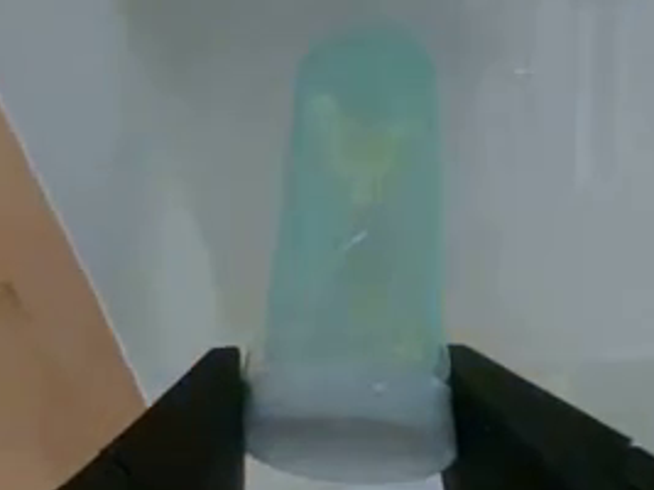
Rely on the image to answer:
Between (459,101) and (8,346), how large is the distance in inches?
5.07

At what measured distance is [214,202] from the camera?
17.1 cm

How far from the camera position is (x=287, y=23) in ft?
0.477

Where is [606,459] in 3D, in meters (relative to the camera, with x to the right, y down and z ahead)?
(0.027, 0.021, 0.078)

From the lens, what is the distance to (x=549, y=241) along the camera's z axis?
0.175 meters

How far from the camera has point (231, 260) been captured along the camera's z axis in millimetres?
180

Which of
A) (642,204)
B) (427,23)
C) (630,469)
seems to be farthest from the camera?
(642,204)

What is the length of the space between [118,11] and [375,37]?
47 millimetres

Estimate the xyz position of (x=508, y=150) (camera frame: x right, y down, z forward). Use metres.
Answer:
(0.035, -0.019, 0.161)

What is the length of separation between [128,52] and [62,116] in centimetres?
2.1

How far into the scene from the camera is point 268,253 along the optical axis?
0.586ft

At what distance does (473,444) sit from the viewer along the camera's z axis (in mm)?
89

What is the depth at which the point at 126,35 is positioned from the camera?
0.148 meters

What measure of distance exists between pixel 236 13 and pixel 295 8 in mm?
11

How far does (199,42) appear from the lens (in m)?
0.148

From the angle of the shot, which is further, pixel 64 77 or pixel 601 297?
pixel 601 297

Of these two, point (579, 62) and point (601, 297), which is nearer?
point (579, 62)

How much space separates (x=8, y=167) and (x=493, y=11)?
4.06 inches

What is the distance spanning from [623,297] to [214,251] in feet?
0.304

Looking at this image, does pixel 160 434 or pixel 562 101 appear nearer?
pixel 160 434

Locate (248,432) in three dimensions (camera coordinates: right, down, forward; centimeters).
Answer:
(-0.9, 2.2, 9.4)

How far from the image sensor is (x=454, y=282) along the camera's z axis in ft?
0.599

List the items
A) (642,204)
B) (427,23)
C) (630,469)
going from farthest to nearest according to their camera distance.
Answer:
(642,204) → (427,23) → (630,469)
